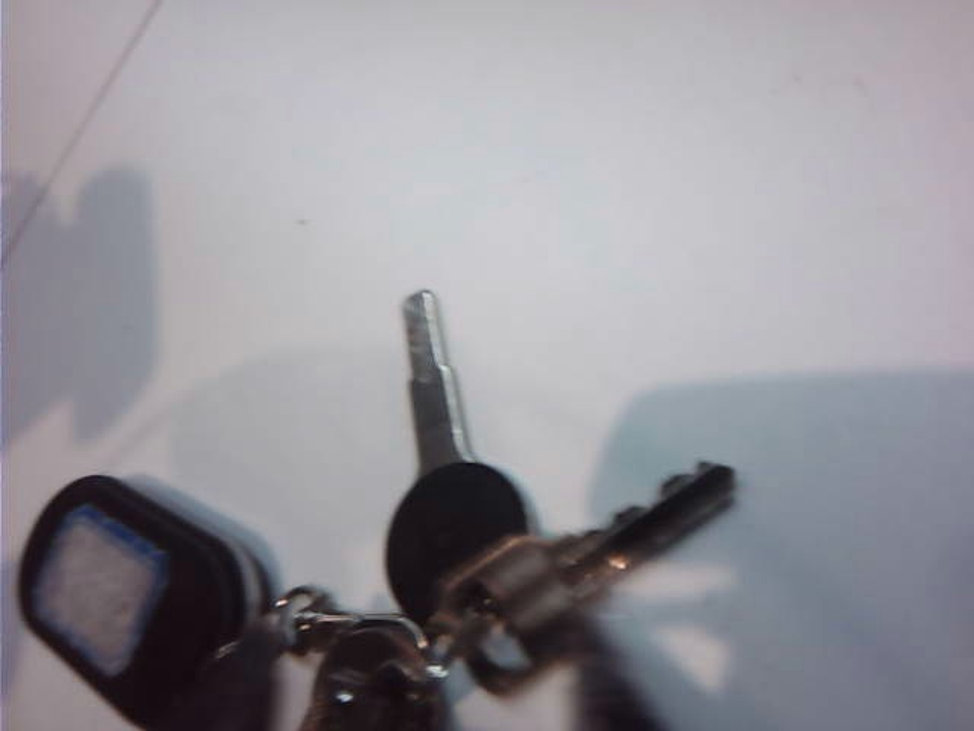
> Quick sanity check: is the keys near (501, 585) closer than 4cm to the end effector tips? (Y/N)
Y
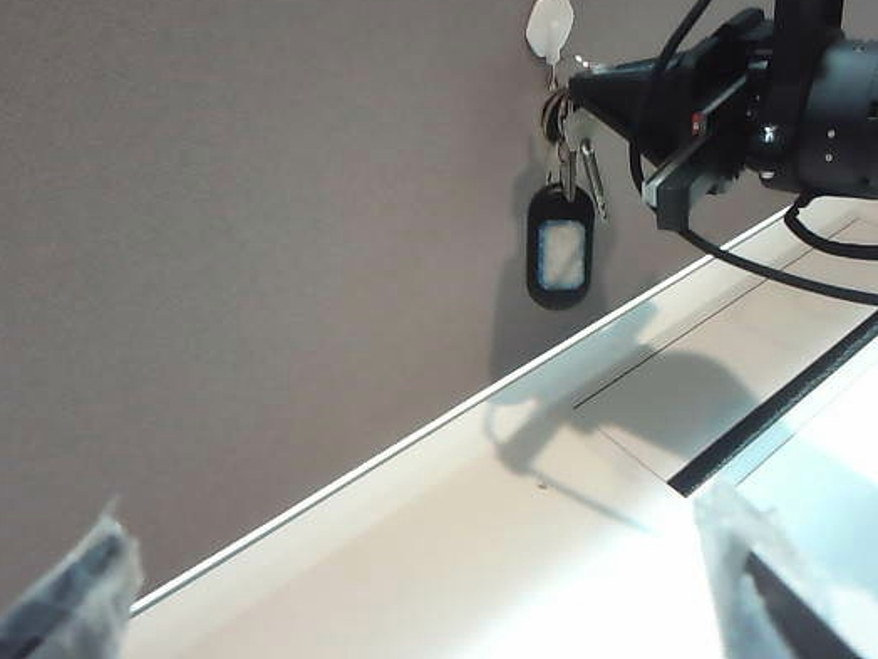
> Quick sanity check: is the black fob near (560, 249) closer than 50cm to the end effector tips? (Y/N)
Y
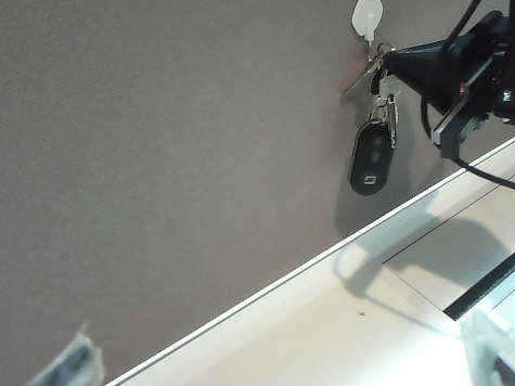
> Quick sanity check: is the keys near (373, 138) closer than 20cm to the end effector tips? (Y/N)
N
